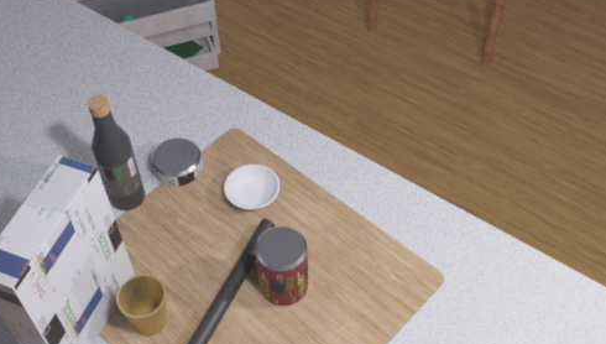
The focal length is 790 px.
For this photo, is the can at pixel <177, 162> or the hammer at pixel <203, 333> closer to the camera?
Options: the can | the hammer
the hammer
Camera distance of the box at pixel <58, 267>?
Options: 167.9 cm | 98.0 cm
98.0 cm
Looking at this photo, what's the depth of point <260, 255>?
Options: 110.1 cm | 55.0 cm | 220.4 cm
110.1 cm
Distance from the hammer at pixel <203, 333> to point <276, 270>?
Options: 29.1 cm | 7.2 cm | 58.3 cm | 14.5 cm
14.5 cm
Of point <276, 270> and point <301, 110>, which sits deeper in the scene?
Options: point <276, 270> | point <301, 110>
point <301, 110>
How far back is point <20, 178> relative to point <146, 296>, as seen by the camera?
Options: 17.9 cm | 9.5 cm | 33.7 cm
17.9 cm
